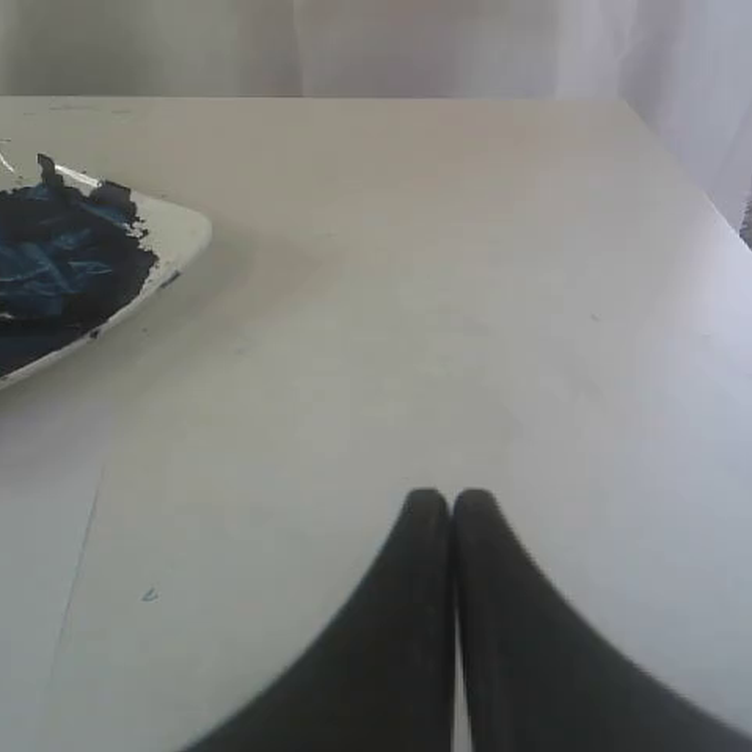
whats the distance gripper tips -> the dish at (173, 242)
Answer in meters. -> about 0.370 meters
